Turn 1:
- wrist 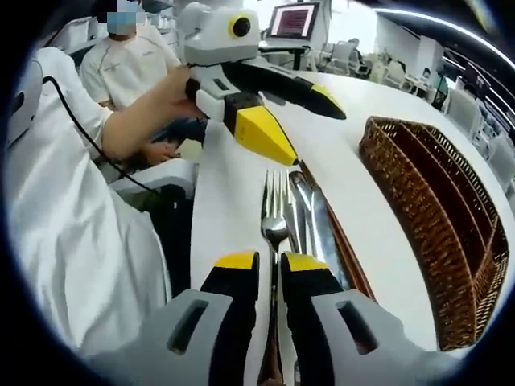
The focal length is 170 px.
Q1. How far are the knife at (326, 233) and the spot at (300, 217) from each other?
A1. roughly 2.8 centimeters

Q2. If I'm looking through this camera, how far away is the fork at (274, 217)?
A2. It's 15.0 centimeters away.

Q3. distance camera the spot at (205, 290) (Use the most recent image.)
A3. 6.6 centimeters from the camera.

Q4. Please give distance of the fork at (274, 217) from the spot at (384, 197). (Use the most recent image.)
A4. Somewhere around 13.5 centimeters.

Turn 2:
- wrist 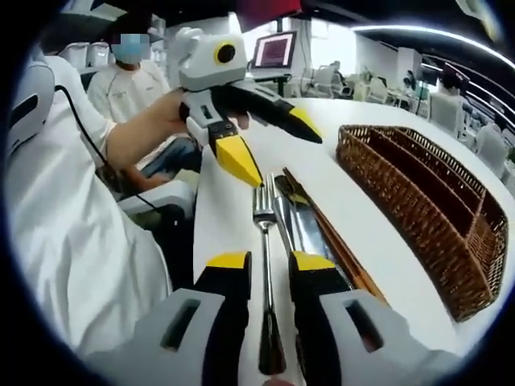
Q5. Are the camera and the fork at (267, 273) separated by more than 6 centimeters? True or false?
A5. True

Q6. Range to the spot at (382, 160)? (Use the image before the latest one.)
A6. It's 17.5 centimeters away.

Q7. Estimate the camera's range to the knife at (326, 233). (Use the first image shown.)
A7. That's 13.9 centimeters.

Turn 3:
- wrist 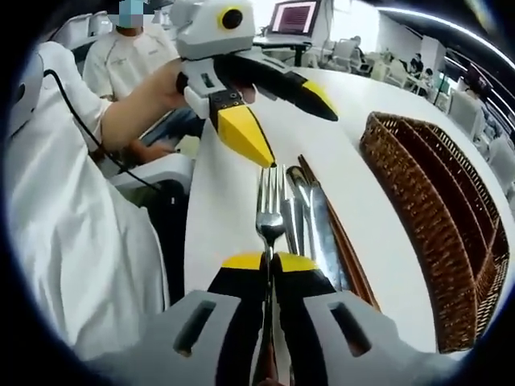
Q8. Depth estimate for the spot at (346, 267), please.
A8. The depth is 11.0 centimeters.

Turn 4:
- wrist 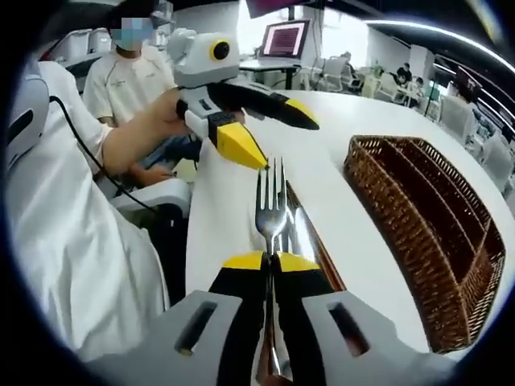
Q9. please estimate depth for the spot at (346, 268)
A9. About 13.3 centimeters.

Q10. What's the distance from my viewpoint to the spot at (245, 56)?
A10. 248.7 centimeters from the camera.

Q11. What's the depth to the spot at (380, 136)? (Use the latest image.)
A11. Somewhere near 23.2 centimeters.

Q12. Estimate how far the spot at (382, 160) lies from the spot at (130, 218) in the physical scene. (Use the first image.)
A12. The distance is about 37.5 centimeters.

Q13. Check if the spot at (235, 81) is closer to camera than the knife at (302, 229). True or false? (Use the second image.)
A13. False

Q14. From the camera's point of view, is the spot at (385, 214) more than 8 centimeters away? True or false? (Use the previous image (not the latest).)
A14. True

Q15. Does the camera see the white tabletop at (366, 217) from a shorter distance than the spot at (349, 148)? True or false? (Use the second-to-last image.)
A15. True

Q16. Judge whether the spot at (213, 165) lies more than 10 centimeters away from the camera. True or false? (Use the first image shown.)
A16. True

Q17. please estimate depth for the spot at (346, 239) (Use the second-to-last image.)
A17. Estimated at 12.5 centimeters.

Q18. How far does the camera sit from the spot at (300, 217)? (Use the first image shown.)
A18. Close to 15.1 centimeters.

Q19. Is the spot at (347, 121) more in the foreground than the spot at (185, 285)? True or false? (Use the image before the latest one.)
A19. False

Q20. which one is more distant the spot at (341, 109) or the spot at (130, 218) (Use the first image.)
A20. The more distant is the spot at (130, 218).

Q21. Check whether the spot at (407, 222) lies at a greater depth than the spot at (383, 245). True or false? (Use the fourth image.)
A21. False

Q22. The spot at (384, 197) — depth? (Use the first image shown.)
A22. Its depth is about 16.8 centimeters.

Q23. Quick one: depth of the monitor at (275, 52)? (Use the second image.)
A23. Close to 68.6 centimeters.

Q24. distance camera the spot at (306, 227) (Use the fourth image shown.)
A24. Depth: 16.9 centimeters.

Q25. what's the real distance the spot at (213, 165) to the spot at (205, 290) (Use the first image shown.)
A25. Roughly 15.1 centimeters in a straight line.

